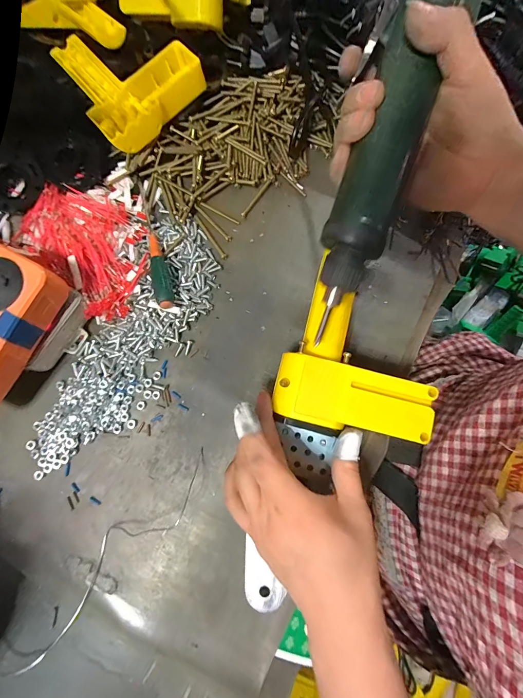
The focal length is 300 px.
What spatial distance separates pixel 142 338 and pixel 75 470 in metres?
0.121

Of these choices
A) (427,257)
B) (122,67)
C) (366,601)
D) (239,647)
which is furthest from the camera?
(122,67)

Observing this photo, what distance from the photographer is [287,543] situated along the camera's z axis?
179 mm

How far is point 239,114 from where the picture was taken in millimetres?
317

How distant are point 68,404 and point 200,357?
0.118 m

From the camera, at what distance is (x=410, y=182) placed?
208mm

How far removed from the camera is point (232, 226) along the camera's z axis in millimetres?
307

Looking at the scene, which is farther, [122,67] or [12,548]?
[122,67]

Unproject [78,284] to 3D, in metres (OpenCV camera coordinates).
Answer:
(-0.158, -0.056, 0.263)

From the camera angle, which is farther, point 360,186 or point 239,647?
point 239,647

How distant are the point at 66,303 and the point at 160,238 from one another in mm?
106

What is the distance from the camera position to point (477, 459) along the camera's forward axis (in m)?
0.213

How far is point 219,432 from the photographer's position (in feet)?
0.856

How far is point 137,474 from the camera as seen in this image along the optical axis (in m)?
0.253

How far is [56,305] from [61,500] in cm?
15.8

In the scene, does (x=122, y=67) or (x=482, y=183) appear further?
(x=122, y=67)

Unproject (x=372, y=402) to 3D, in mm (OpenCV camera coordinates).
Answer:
(81, 39, 222)

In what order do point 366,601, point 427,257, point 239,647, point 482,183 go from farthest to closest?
point 427,257
point 239,647
point 482,183
point 366,601

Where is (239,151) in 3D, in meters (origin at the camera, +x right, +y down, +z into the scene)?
(-0.022, -0.203, 0.313)

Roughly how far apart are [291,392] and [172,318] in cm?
12.9

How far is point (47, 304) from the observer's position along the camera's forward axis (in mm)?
231

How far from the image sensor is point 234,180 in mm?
306

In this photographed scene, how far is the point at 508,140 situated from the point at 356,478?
23.2cm
